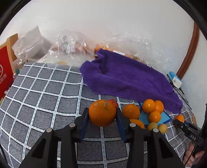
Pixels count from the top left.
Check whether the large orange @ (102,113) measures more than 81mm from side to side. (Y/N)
N
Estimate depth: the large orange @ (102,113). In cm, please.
9.8
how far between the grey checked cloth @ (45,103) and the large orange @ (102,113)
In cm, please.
11.2
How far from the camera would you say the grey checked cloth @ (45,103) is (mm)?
123
